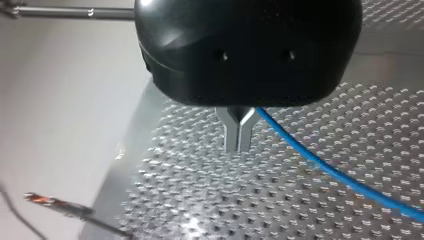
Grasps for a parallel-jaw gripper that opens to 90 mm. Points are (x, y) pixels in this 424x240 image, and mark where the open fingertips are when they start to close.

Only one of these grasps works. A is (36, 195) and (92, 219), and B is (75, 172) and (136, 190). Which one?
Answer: A

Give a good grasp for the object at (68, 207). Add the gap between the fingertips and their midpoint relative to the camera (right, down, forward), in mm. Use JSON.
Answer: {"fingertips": [[52, 224], [68, 196]], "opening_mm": 30, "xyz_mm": [-153, 80, 302]}

